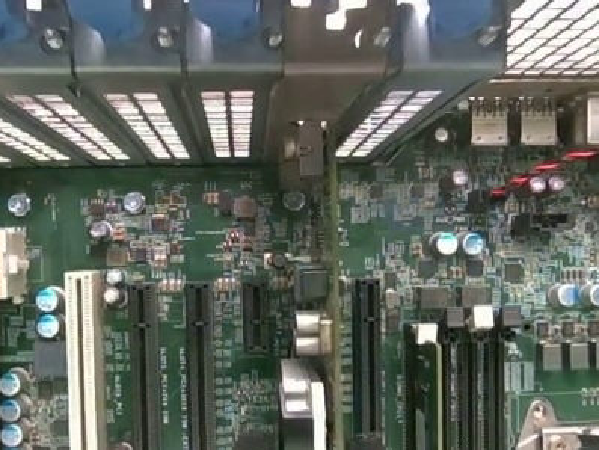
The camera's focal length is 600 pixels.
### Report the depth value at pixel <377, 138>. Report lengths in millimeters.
approximately 182 millimeters

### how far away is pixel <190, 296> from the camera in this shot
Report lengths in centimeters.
approximately 21.0 centimeters

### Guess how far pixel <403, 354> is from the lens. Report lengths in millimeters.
approximately 221 millimeters

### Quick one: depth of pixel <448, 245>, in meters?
approximately 0.218 meters

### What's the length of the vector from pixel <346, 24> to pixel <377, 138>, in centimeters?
approximately 7.0 centimeters

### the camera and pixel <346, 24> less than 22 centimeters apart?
yes

